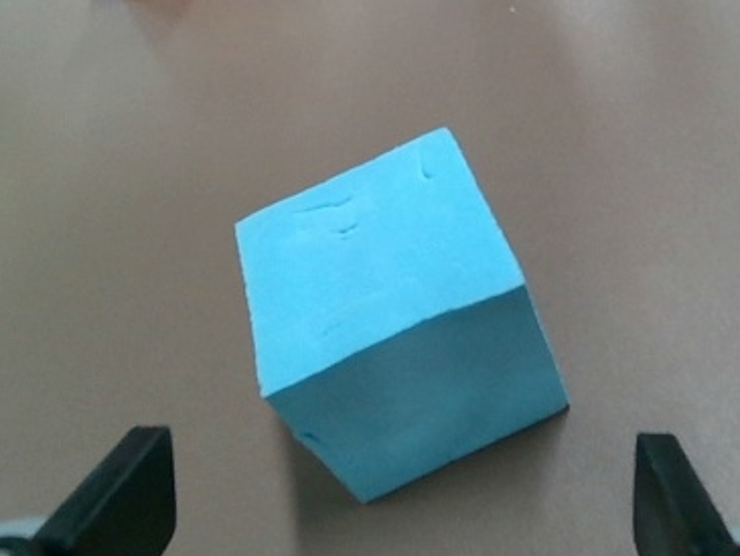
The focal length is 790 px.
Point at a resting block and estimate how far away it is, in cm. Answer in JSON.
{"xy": [402, 348], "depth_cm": 17.8}
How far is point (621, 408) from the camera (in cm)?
21.3
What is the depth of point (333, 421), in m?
0.185
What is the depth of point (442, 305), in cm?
17.6
